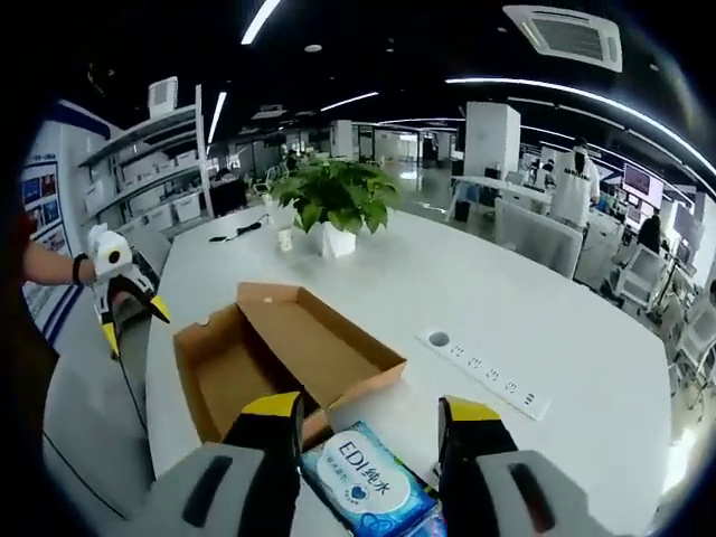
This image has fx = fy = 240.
> Looking at this photo, is the point at 214,313 or the point at 262,160 farther from where the picture was taken?
The point at 262,160
> Depth order question: does the point at 376,335 come after the point at 281,391 going away from the camera?
Yes
> Find the distance between the point at 356,208 and the camera. Measure in inches.
~25.0in
> How far is the point at 487,113 from where the picture was taken (inches)?
~144.1in
> please estimate depth for the point at 392,213
Measure in inches.
~46.2in
